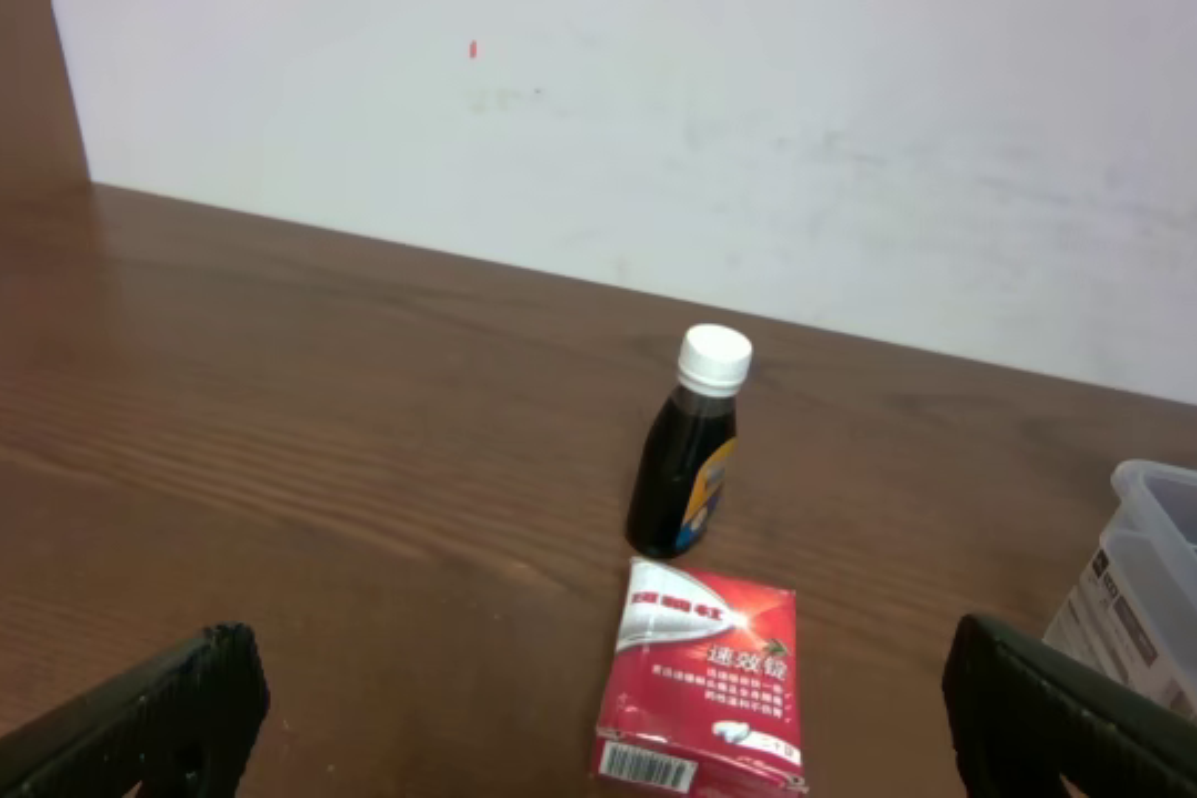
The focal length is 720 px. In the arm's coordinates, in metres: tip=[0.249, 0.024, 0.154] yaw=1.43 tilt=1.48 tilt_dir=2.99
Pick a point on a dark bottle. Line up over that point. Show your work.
Dark bottle: pixel (692, 444)
Going straight down, the gripper lands: below the picture
Error right in the picture ~ 0.063 m
Error up in the picture ~ 0.199 m
Picture right, in the arm's axes = (cos(yaw), sin(yaw)) = (cos(1.43), sin(1.43)) = (0.140, 0.990)
Picture up, in the arm's axes = (-sin(yaw), cos(yaw)) = (-0.990, 0.140)
Move = error right * picture right + error up * picture up = 0.063 * (0.140, 0.990) + 0.199 * (-0.990, 0.140) = (-0.188, 0.090) m
Goal = tip + move = (0.249, 0.024) + (-0.188, 0.090) = (0.061, 0.114) m
Distance to move = sqrt((-0.188)**2 + 0.090**2) = 0.208 m
Lined up already (within 0.02 m)? 0.208 >= 0.02, so no
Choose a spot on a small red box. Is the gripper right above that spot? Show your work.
Small red box: pixel (706, 679)
Going straight down, the gripper lands: below the picture
Error right in the picture ~ 0.064 m
Error up in the picture ~ 0.100 m
Picture right, in the arm's axes = (cos(yaw), sin(yaw)) = (cos(1.43), sin(1.43)) = (0.140, 0.990)
Picture up, in the arm's axes = (-sin(yaw), cos(yaw)) = (-0.990, 0.140)
Move = error right * picture right + error up * picture up = 0.064 * (0.140, 0.990) + 0.100 * (-0.990, 0.140) = (-0.090, 0.077) m
Goal = tip + move = (0.249, 0.024) + (-0.090, 0.077) = (0.159, 0.101) m
Distance to move = sqrt((-0.090)**2 + 0.077**2) = 0.118 m
Lined up (within 0.02 m)? 0.118 >= 0.02, so no
